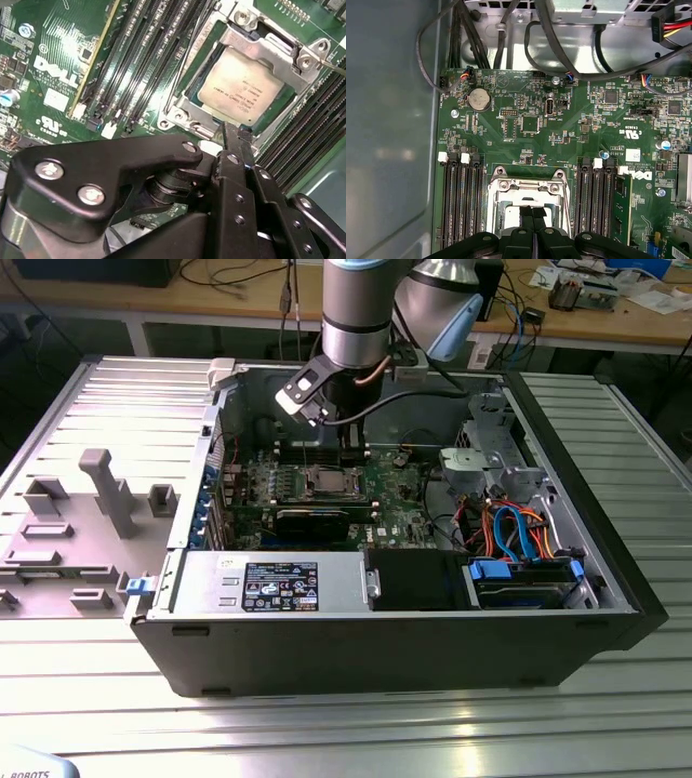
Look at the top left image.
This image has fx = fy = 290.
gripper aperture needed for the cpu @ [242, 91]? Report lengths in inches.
1.7 inches
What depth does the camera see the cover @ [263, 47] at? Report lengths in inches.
6.4 inches
